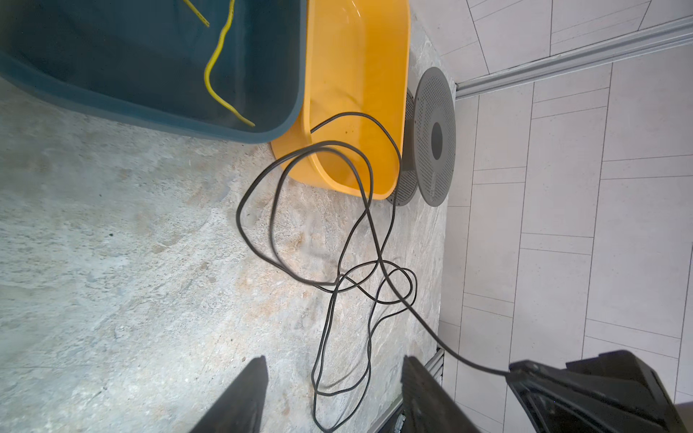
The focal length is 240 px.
(1) Which lateral direction should the blue bin at 112,59 be displaced in so that it is horizontally centred in the frame, the camera remaining stationary?
(a) left
(b) right
Solution: (b) right
(2) right or left: where does the yellow bin at 357,50 have to go to get to the blue bin at 112,59?
(a) right
(b) left
Solution: (b) left
(3) Which way does the yellow bin at 357,50 need to move relative to the camera to reach the blue bin at 112,59, farther or closer?
(a) closer
(b) farther
Solution: (a) closer
